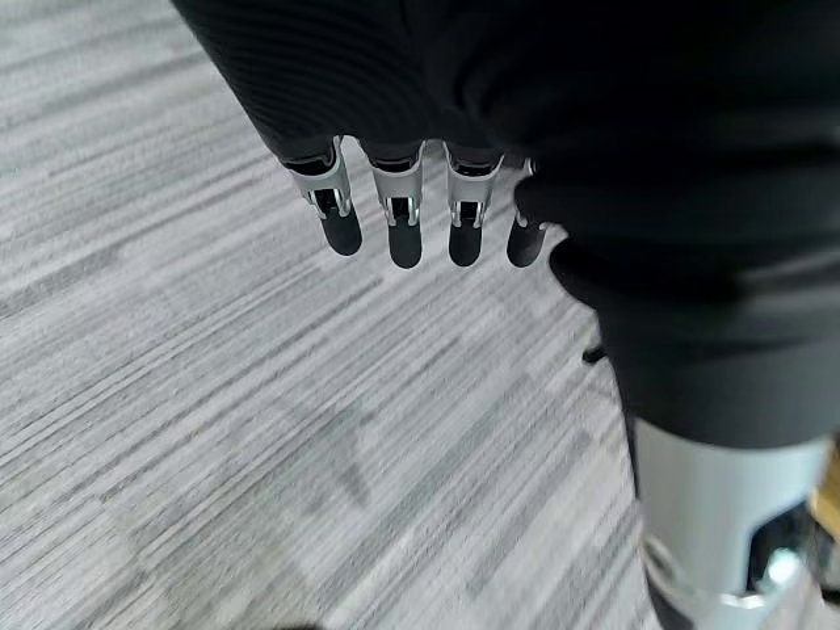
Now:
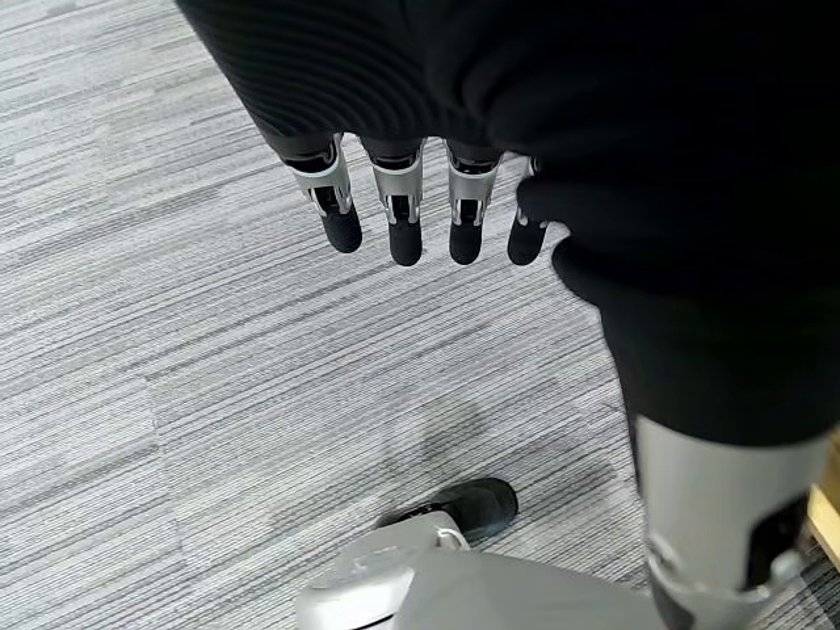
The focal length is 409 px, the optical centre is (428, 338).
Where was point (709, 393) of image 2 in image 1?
on the gripper
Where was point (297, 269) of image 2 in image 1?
[250, 326]
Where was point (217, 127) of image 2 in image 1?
[88, 177]
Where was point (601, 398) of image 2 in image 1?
[565, 381]
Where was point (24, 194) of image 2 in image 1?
out of view
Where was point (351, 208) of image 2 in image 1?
on the gripper
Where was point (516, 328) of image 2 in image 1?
[482, 338]
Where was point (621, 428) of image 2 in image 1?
[586, 402]
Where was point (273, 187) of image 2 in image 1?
[188, 238]
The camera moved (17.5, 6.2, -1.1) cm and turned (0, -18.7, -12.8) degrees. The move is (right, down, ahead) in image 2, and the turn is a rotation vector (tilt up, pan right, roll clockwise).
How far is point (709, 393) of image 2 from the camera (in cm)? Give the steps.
Same point in image 1: it moves with the camera, so can't triangulate
Depth ~ 6.3 cm
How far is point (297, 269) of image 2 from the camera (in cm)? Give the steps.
Same point in image 1: (250, 326)
Lens distortion: small
With the camera's turn undone = (250, 326) rotated by (0, 18.7, 12.8) degrees = (399, 305)
Shift in x = 399 - 297 = 102 px
Pixels from centre = 399 - 428 = -29 px
Depth = (focal length * move right - pixels from centre * move ahead) / shift = (409 * 17.5 - (-29) * (-1.1)) / 102 = (7157.5 - 31.9) / 102 = 7125.6 / 102 = 69.9 cm
